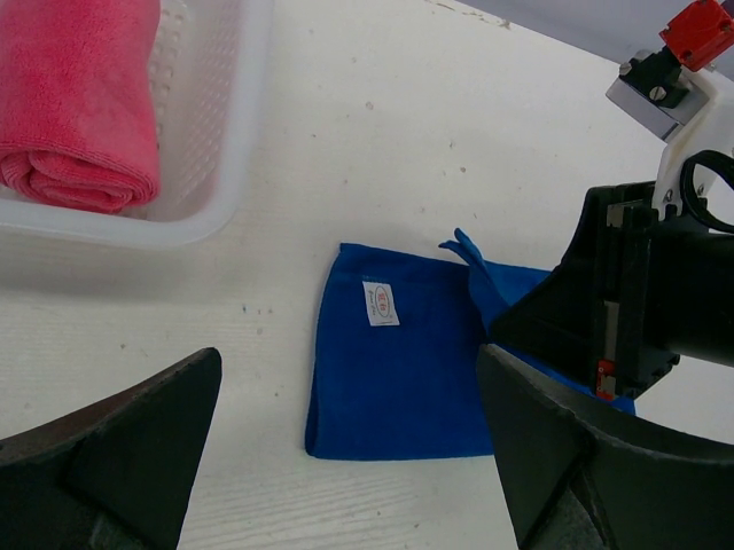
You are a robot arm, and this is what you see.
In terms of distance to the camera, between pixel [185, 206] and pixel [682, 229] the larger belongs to pixel [185, 206].
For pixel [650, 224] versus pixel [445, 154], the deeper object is pixel [445, 154].
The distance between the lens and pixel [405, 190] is 40 cm.
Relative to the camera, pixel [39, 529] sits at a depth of 7 cm.
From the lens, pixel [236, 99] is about 23 cm away.
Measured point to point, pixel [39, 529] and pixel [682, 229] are 23 cm apart.
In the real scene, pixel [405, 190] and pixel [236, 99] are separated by 19 cm, point to point.
